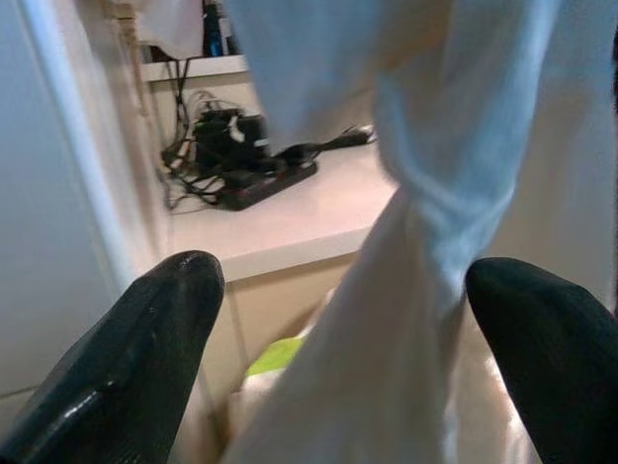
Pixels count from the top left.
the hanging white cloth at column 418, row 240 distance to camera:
8.9 cm
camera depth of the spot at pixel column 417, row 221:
8.8 cm
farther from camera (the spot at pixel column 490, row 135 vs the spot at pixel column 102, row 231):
the spot at pixel column 102, row 231
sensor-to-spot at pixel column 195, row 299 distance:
8.3 cm
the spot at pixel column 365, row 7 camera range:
8.4 cm
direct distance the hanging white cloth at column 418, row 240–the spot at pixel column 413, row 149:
2.0 cm
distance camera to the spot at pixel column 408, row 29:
8.5 cm
